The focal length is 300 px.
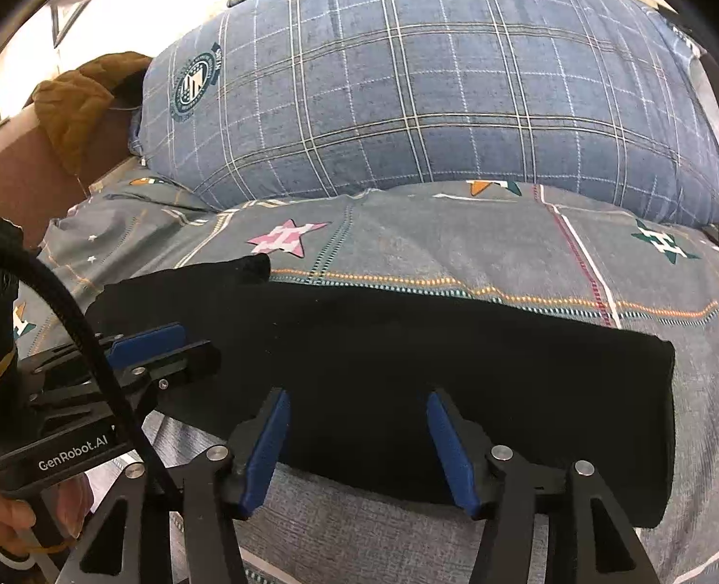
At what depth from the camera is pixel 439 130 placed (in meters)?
0.353

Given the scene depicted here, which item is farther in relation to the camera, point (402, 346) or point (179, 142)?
point (179, 142)

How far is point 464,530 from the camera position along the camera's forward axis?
0.305ft

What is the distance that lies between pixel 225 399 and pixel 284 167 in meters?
0.390

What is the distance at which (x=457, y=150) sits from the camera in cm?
36.0

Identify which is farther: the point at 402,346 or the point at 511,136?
the point at 511,136

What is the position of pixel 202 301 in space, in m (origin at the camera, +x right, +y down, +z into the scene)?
(-0.132, 0.006, 0.224)

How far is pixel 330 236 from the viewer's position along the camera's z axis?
11.56 inches

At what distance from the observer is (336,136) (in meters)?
0.396

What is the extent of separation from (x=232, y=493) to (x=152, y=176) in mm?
656

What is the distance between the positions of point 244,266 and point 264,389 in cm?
12.8

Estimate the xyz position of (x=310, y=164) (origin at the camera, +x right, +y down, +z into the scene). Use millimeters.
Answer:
(-74, -201, 429)

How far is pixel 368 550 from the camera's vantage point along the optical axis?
95 millimetres

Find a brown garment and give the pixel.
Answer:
(79, 104)

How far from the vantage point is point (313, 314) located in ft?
0.615

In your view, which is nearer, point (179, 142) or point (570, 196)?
point (570, 196)

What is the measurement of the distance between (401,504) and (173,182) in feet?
2.148

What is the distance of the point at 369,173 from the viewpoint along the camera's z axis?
418 millimetres
